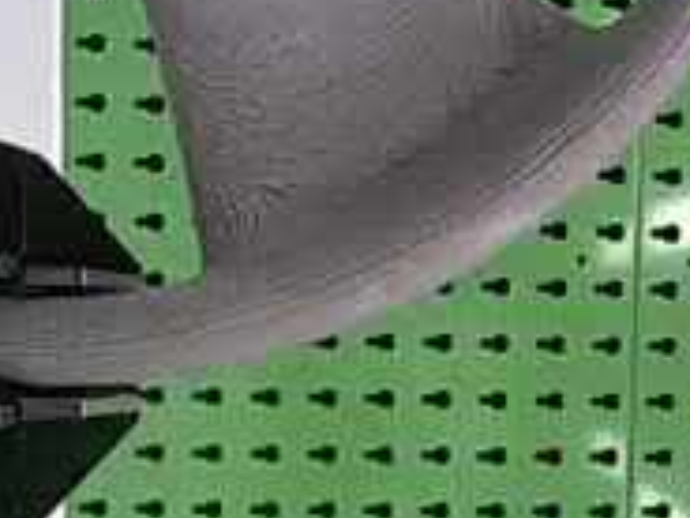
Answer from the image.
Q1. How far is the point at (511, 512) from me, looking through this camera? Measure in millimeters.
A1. 695 mm

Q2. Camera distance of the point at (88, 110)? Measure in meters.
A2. 0.743 m

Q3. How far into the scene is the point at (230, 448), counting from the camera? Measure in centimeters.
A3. 72.0 cm

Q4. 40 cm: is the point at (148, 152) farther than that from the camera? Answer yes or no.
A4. yes

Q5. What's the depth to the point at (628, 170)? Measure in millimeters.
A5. 698 mm

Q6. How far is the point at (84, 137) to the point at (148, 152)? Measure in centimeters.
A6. 5.5 cm

